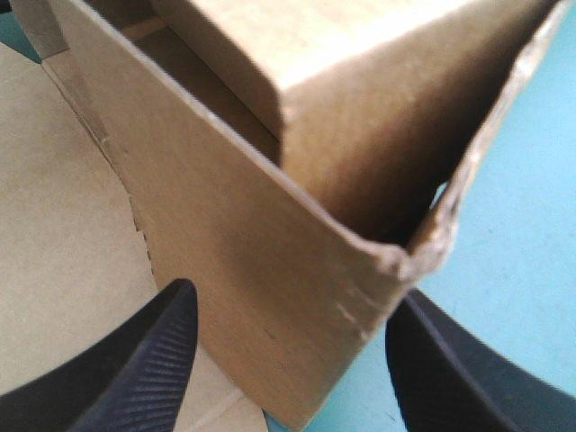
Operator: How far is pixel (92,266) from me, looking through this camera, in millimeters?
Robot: 254
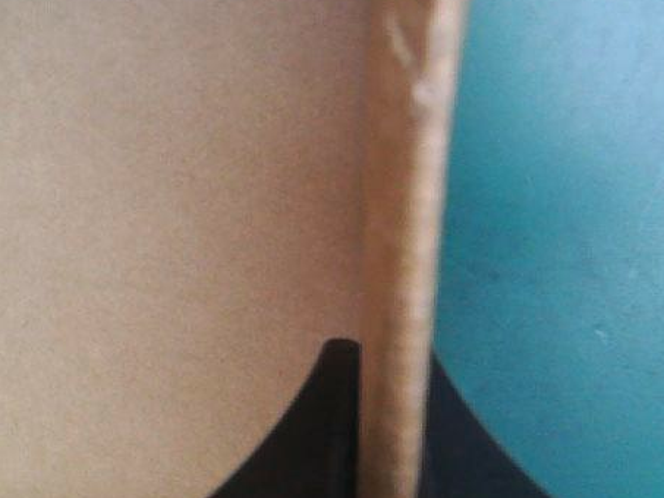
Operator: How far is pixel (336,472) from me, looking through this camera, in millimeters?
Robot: 81
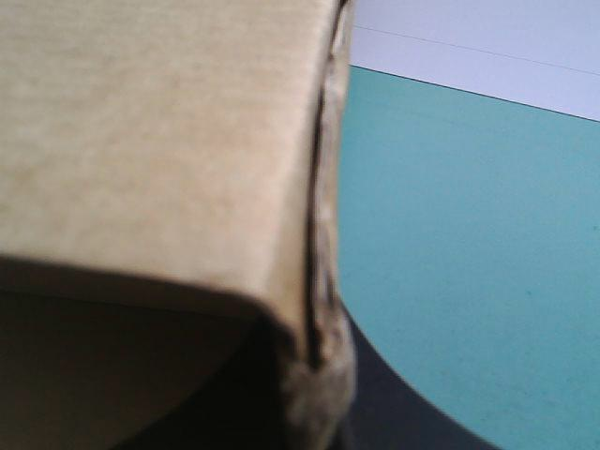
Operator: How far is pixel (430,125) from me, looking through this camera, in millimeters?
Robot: 407
